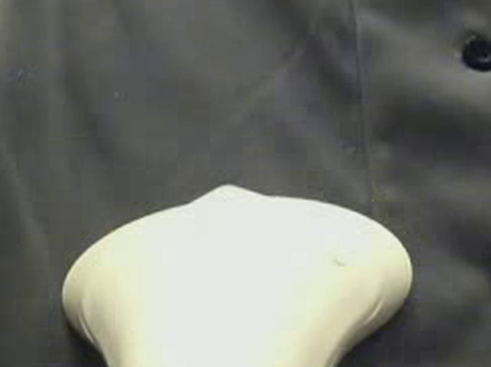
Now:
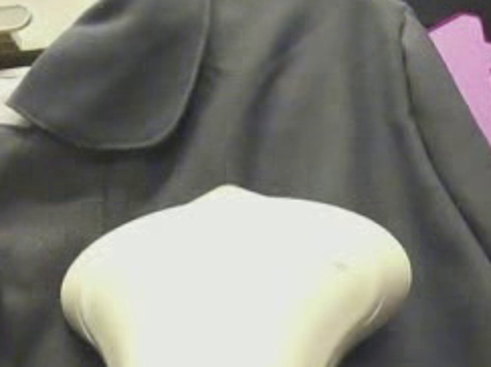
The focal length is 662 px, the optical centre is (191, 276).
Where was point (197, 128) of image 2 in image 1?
out of view
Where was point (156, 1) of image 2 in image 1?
out of view
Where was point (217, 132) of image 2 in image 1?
out of view
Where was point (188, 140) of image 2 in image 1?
out of view
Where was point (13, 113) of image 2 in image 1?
out of view
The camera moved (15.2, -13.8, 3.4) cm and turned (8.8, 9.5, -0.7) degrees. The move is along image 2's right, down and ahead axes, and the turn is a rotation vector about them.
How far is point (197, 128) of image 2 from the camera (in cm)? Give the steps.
Match in image 1: out of view, so can't triangulate
Estimated depth ≈ 25.3 cm
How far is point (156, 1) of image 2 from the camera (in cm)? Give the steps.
Match in image 1: out of view, so can't triangulate
Estimated depth ≈ 25.9 cm
